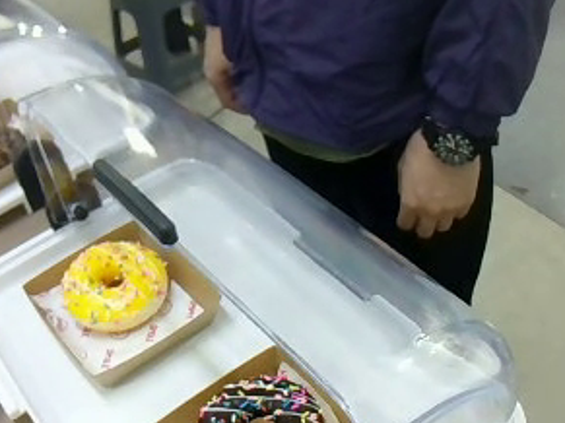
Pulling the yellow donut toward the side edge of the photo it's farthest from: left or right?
right
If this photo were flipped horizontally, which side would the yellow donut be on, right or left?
right
